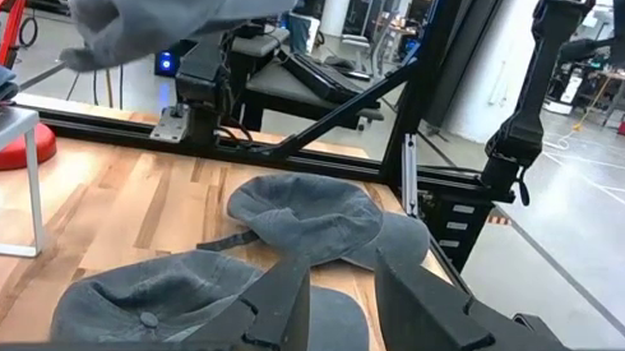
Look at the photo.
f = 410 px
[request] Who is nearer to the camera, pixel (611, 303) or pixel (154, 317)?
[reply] Pixel (154, 317)
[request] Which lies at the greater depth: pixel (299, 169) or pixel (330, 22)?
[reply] Pixel (330, 22)
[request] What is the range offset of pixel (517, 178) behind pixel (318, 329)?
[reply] Approx. 495mm
